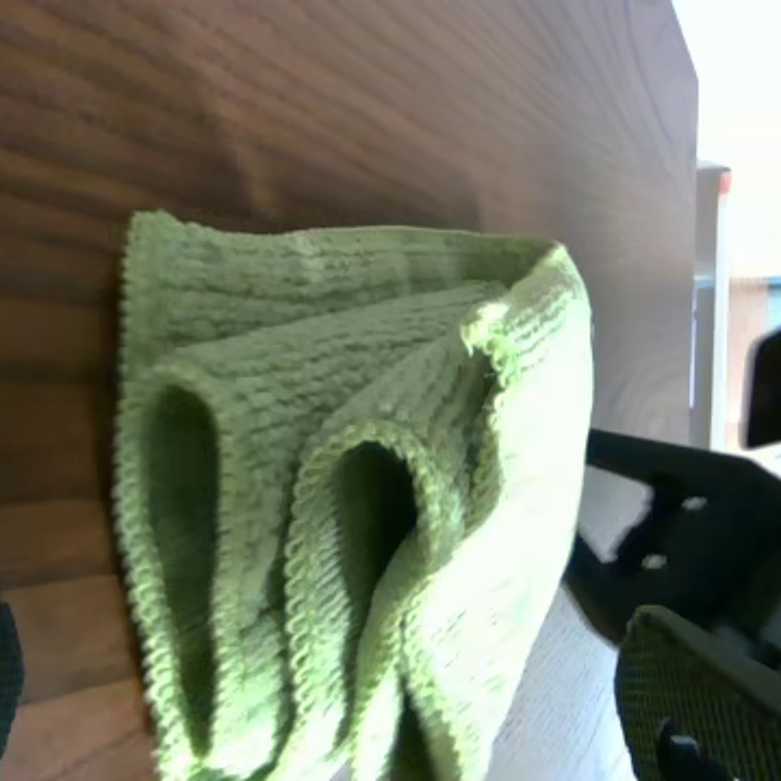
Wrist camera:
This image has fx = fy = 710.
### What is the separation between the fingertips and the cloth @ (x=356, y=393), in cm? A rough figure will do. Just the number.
4

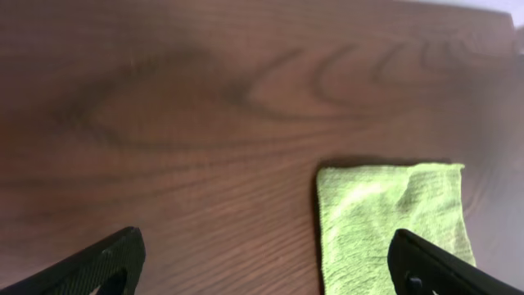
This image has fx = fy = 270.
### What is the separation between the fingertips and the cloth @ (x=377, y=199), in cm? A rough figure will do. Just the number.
24

